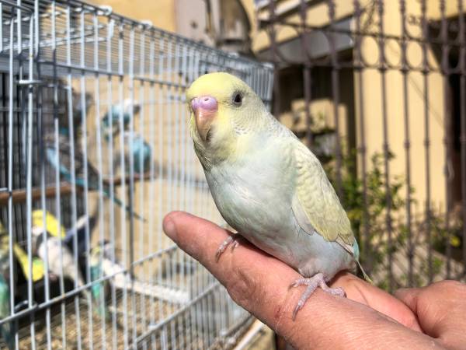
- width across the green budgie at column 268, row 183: 5 cm
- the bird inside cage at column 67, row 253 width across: 5 cm
